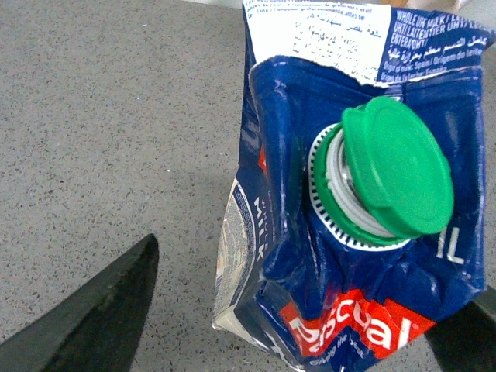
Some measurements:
1. What's the green cap's width? Use m. Return JSON.
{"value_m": 0.030}
2. How far is it from the green cap at (395, 174) over to the carton at (349, 233)? Use m. Return JSON.
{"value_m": 0.016}
3. How far from the camera would you say the green cap is? Use m. Return JSON.
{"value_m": 0.059}
